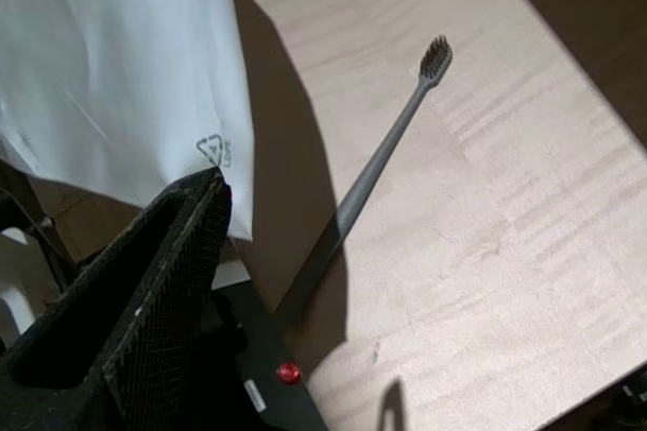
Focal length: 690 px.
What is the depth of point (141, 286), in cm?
9.2
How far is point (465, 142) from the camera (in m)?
0.365
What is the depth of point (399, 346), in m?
0.337
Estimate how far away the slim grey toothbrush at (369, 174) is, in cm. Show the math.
Actual size: about 17.2 cm
Opposite edges: (281, 325), (447, 42)
Apparent size = sqrt((447 - 281)^2 + (325 - 42)^2) = 328 px
Distance = focal length * actual size / apparent size = 690 * 17.2 / 328 = 36.2 cm
